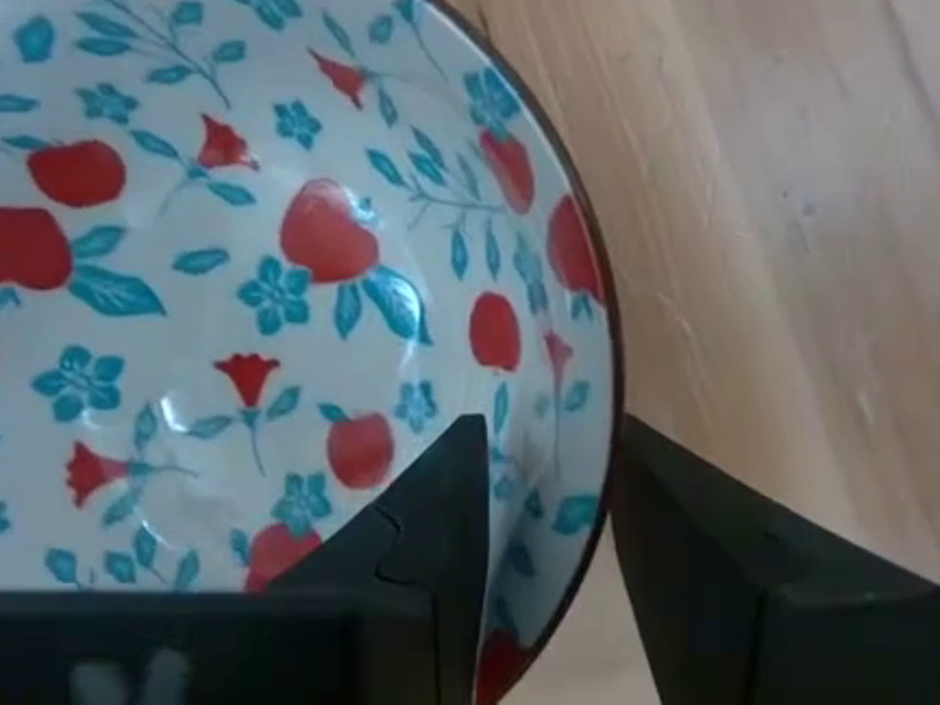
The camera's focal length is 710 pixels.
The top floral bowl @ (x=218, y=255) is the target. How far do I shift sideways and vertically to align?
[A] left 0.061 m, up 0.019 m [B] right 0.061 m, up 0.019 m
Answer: [A] left 0.061 m, up 0.019 m
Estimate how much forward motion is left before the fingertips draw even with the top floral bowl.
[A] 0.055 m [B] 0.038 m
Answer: [B] 0.038 m
